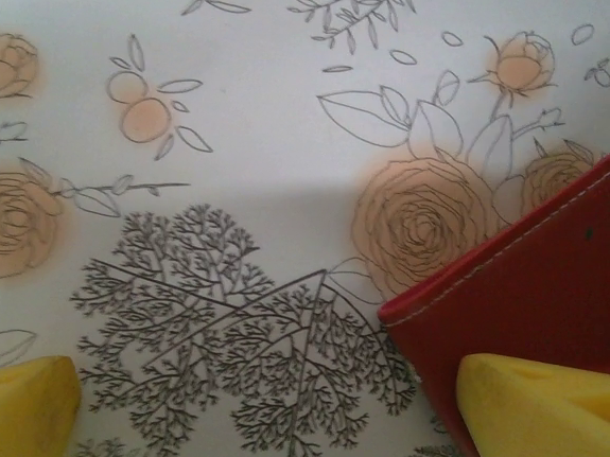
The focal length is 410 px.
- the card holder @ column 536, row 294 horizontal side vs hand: right
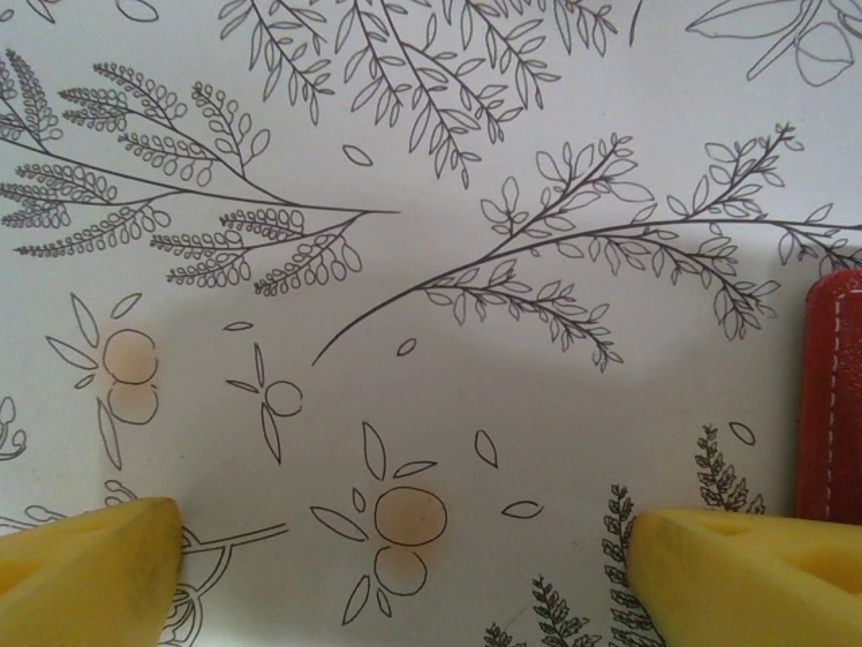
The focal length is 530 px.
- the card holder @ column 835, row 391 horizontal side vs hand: right
